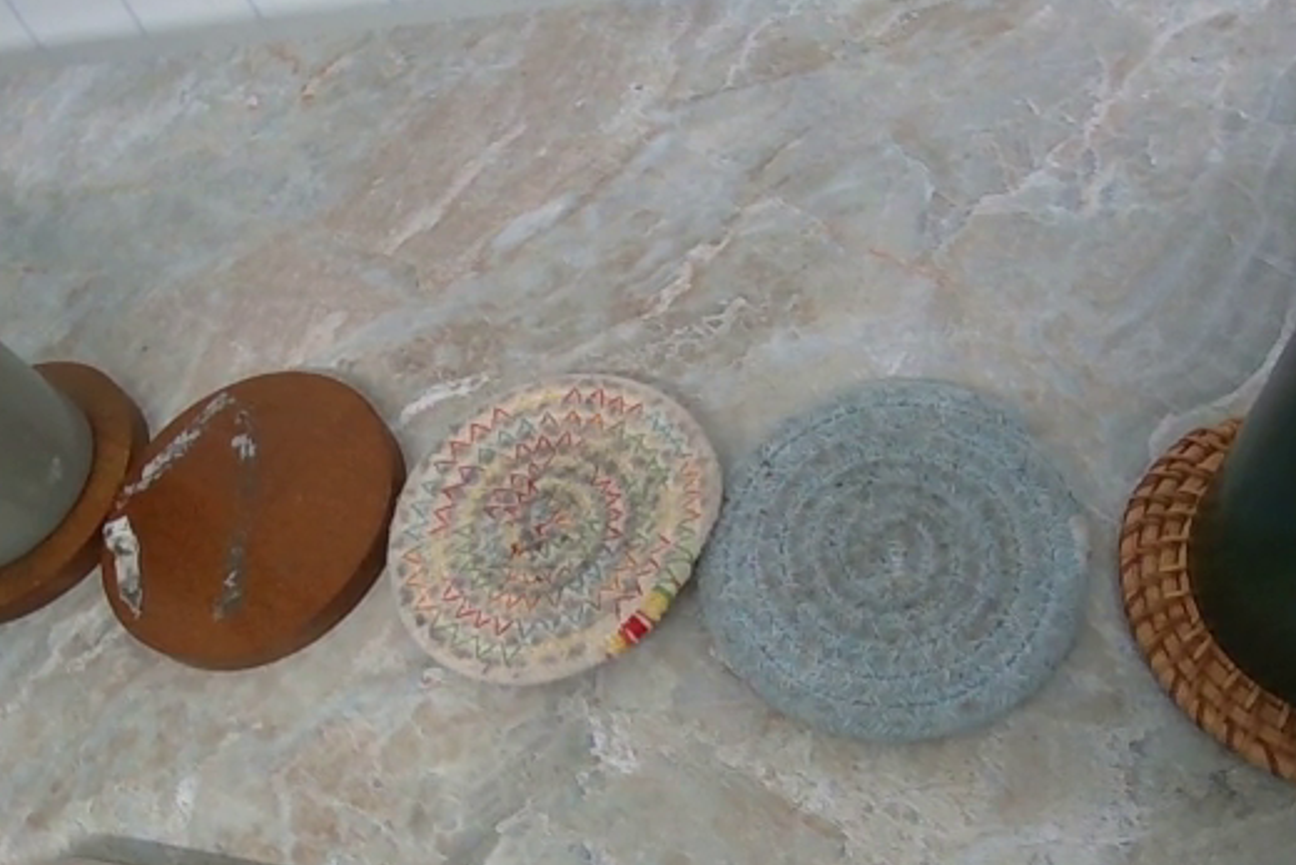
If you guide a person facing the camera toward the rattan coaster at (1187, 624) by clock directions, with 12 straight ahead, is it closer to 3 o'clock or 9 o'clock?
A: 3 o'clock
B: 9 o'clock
B: 9 o'clock
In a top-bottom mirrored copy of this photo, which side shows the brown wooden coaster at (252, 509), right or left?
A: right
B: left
B: left
